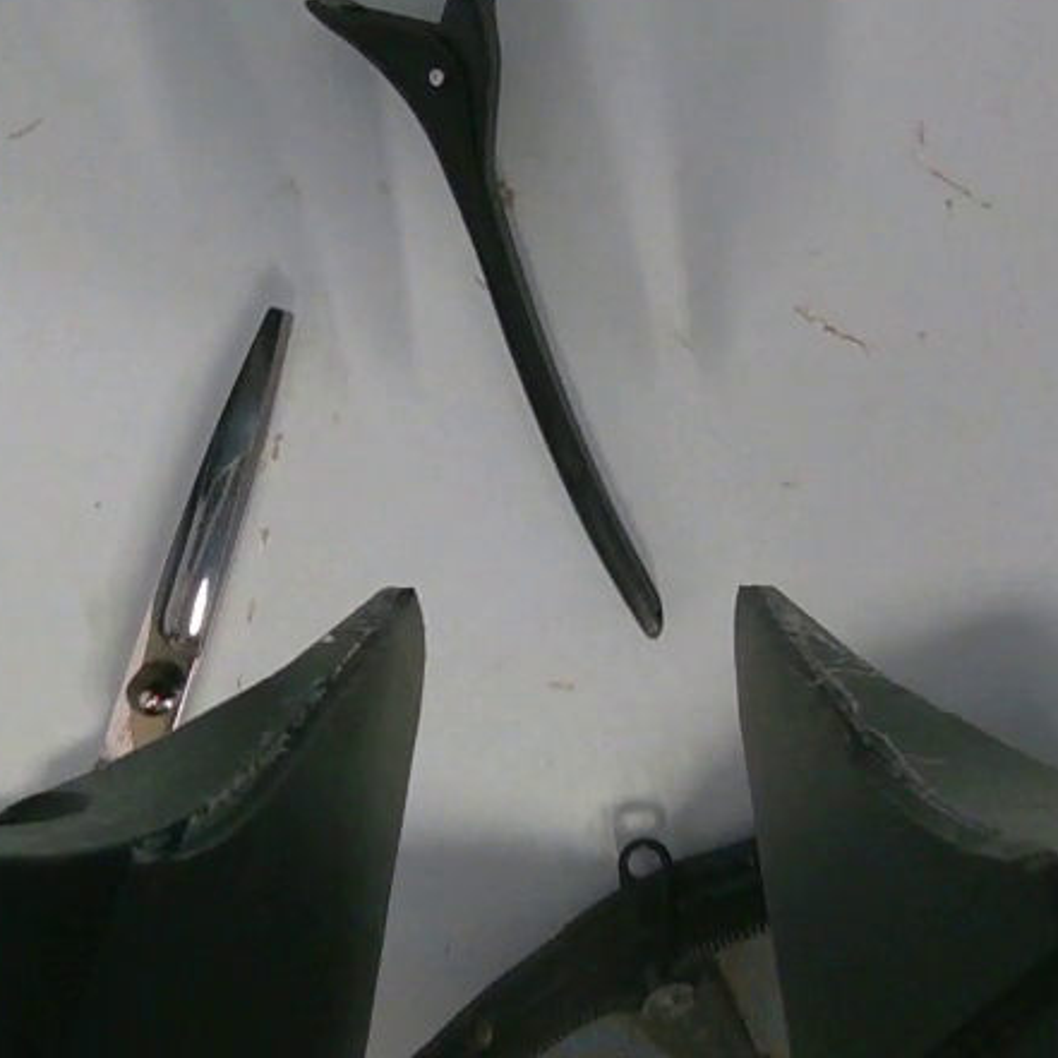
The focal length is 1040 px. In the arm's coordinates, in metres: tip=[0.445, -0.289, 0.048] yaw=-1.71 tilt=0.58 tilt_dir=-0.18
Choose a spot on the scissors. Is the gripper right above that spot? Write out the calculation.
Scissors: pixel (214, 512)
Where the gripper would land: (572, 540)
Gap right in the image ≈ -0.061 m
Gap up in the image ≈ 0.006 m
Image right, in the arm's axes = (cos(yaw), sin(yaw)) = (cos(-1.71), sin(-1.71)) = (-0.139, -0.990)
Image up, in the arm's axes = (-sin(yaw), cos(yaw)) = (0.990, -0.139)
Move = gap right × image right + gap up × image up = -0.061 × (-0.139, -0.990) + 0.006 × (0.990, -0.139) = (0.014, 0.060) m
Goal = tip + move = (0.445, -0.289) + (0.014, 0.060) = (0.459, -0.229) m
Length of the move = √(0.014² + 0.060²) = 0.062 m
Lined up (within 0.02 m)? 0.062 ≥ 0.02, so no
